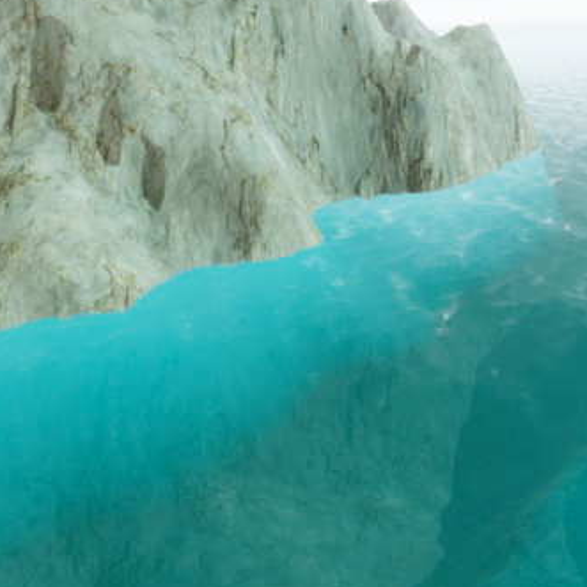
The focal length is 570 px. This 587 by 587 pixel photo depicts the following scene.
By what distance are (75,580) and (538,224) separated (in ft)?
84.7

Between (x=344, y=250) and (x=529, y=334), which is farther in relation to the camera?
(x=529, y=334)

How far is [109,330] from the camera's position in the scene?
16088 millimetres

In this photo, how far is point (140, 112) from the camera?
18.8 m

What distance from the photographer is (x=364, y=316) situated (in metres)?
20.3

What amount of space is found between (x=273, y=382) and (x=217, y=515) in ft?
13.5

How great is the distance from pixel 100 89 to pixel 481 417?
1877 cm

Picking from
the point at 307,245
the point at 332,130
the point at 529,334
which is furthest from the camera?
the point at 529,334

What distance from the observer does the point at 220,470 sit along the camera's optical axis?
16.5 m

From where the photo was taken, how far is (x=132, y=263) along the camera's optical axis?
56.8ft

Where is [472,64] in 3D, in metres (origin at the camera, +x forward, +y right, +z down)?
(27.48, 9.08, -11.55)

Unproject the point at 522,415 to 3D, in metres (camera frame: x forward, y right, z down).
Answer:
(23.64, 9.79, 5.15)

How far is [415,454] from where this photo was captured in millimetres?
21079

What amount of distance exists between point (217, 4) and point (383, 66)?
7266 millimetres

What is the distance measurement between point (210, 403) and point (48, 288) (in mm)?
5441

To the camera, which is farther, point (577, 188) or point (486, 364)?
point (577, 188)

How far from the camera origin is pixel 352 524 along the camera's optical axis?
17.8 meters

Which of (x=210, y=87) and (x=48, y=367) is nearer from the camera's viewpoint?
(x=48, y=367)

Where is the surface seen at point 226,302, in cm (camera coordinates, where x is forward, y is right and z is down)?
(1797, -203, 23)

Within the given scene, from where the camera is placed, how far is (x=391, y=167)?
24204mm

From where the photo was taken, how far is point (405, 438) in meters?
21.0

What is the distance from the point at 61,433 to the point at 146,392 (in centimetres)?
232

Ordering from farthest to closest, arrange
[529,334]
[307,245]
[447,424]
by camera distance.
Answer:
[529,334] > [447,424] > [307,245]
